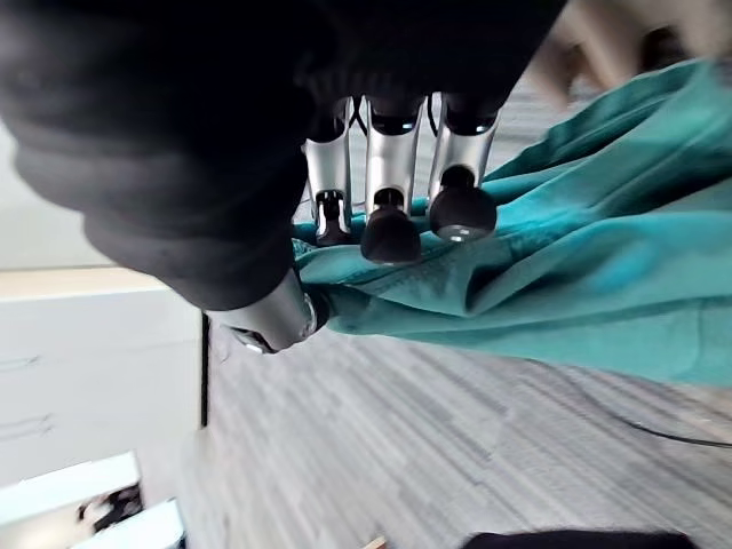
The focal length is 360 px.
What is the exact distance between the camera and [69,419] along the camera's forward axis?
163.0 cm

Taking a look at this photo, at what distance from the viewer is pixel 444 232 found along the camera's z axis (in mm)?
113

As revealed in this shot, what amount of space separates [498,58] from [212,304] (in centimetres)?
7.8

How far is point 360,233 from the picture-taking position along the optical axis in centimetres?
13.9

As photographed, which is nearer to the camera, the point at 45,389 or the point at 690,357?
the point at 690,357

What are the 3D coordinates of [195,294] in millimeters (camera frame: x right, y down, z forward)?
(-35, 1, 81)

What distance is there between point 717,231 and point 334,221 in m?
0.14

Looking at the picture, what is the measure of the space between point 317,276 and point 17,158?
9.1 centimetres

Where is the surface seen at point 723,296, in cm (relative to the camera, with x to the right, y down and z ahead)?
(14.3, 0.2, 13.6)

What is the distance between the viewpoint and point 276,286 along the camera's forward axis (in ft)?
0.30

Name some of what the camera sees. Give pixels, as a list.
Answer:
- green garment (572, 276)

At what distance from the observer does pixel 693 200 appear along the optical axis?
5.27 inches

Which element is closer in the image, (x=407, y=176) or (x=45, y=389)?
(x=407, y=176)

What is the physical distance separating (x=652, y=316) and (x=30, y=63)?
181mm

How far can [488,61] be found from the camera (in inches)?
2.62

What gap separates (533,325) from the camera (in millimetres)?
140

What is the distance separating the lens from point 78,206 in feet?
0.20
